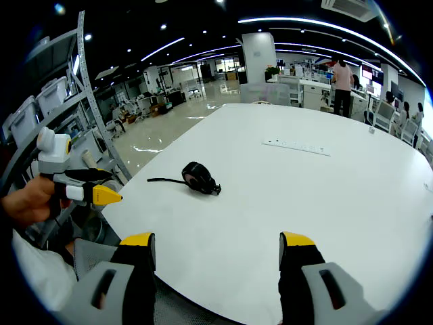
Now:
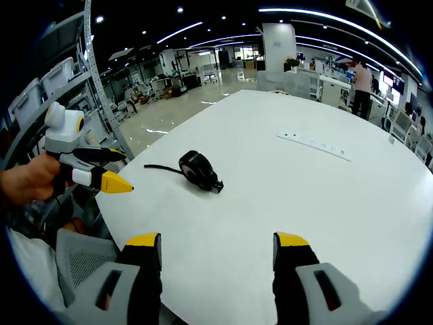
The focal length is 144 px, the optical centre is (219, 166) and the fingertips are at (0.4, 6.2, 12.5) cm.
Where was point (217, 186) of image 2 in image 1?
[216, 189]
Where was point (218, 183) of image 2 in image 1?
[217, 186]
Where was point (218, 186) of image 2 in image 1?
[216, 189]
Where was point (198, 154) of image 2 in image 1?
[198, 164]
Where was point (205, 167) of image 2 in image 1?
[205, 174]
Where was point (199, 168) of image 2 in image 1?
[200, 175]
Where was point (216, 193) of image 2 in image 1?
[216, 195]
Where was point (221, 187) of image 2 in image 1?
[219, 190]
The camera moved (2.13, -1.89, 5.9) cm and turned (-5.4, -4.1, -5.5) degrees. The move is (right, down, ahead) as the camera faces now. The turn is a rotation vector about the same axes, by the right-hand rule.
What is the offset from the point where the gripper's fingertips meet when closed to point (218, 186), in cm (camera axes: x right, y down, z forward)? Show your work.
Match in image 1: (216, 189)
Lens distortion: too large to triangulate
Depth by eye ≈ 33.1 cm
Right of the camera = (x - centre x) × depth / focal length = (218 - 219) × 33.1 / 144 = -0.2 cm
Down from the camera = (y - centre y) × depth / focal length = (186 - 166) × 33.1 / 144 = 4.6 cm
Offset = (right, down, depth) - fingertips = (-0.2, 4.6, 33.1) - (0.4, 6.2, 12.5) = (-0.6, -1.6, 20.6) cm
If I closed now, would that point be between the fingertips? no
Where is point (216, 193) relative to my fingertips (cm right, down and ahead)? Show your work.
Match in image 1: (216, 195)
Lens distortion: too large to triangulate
Depth by eye ≈ 33.5 cm
Right of the camera = (x - centre x) × depth / focal length = (216 - 219) × 33.5 / 144 = -0.7 cm
Down from the camera = (y - centre y) × depth / focal length = (193 - 166) × 33.5 / 144 = 6.3 cm
Offset = (right, down, depth) - fingertips = (-0.7, 6.3, 33.5) - (0.4, 6.2, 12.5) = (-1.1, 0.1, 21.0) cm
If I closed now, would that point be between the fingertips? no
